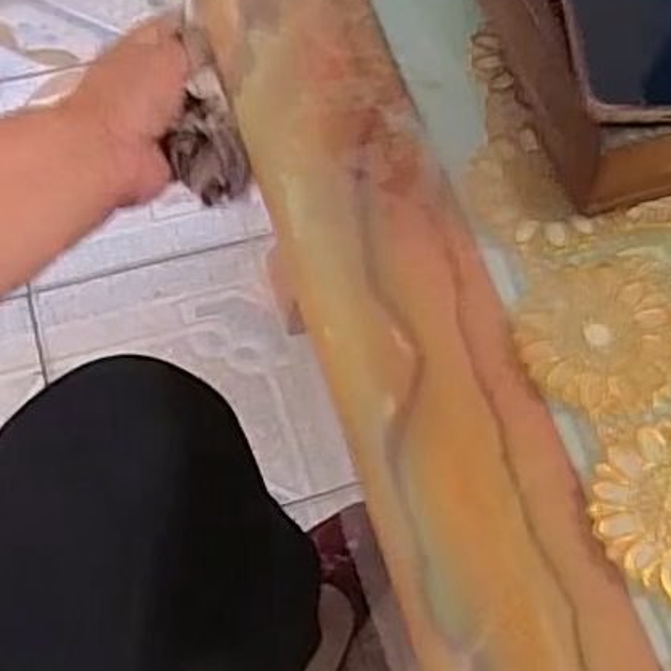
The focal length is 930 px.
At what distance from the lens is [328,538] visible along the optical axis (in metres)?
0.823

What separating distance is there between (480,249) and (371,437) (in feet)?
0.366

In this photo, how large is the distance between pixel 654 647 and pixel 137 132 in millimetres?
339

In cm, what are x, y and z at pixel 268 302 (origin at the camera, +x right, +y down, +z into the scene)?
(-6.9, -3.4, 99.9)

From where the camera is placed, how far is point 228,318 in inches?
39.06

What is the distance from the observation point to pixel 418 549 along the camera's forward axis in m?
0.396

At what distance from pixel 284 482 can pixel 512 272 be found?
1.639ft

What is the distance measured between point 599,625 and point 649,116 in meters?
0.226

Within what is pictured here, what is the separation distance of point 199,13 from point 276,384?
0.467 metres

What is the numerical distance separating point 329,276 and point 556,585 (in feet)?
0.608

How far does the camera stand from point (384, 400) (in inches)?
16.97

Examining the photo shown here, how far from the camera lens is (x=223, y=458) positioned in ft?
1.823

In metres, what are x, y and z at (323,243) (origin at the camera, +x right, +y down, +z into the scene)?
(-0.005, -0.046, 0.476)

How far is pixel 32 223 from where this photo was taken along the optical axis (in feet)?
1.393

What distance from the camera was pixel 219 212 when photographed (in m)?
1.032

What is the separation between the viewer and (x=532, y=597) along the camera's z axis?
0.378 meters

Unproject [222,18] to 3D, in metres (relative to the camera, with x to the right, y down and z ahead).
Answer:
(-0.063, -0.180, 0.545)

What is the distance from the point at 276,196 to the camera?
0.492 meters
